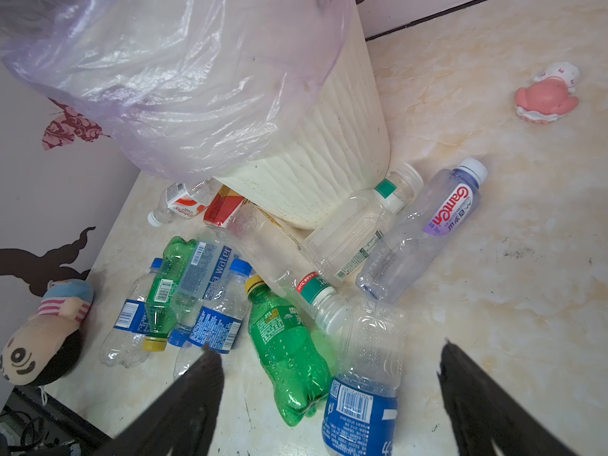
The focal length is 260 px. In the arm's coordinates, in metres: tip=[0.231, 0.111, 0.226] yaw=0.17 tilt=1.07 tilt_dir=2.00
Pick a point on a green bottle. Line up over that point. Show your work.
Green bottle: at (295, 367)
Where the gripper would land: (425, 377)
Error right in the picture ~ -0.122 m
Error up in the picture ~ 0.008 m
Picture right, in the arm's axes = (cos(yaw), sin(yaw)) = (cos(0.17), sin(0.17)) = (0.986, 0.169)
Picture up, in the arm's axes = (-sin(yaw), cos(yaw)) = (-0.169, 0.986)
Move = error right * picture right + error up * picture up = -0.122 * (0.986, 0.169) + 0.008 * (-0.169, 0.986) = (-0.122, -0.013) m
New position = tip + move = (0.231, 0.111) + (-0.122, -0.013) = (0.109, 0.098) m
Length of the move = sqrt((-0.122)**2 + (-0.013)**2) = 0.123 m
Lined up before the move (within 0.02 m)? 0.123 >= 0.02, so no
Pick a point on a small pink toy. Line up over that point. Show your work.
Small pink toy: at (544, 101)
Where the gripper would land: (425, 377)
Error right in the picture ~ 0.181 m
Error up in the picture ~ 0.253 m
Picture right, in the arm's axes = (cos(yaw), sin(yaw)) = (cos(0.17), sin(0.17)) = (0.986, 0.169)
Picture up, in the arm's axes = (-sin(yaw), cos(yaw)) = (-0.169, 0.986)
Move = error right * picture right + error up * picture up = 0.181 * (0.986, 0.169) + 0.253 * (-0.169, 0.986) = (0.136, 0.280) m
New position = tip + move = (0.231, 0.111) + (0.136, 0.280) = (0.367, 0.391) m
Length of the move = sqrt(0.136**2 + 0.280**2) = 0.311 m
Lined up before the move (within 0.02 m)? 0.311 >= 0.02, so no
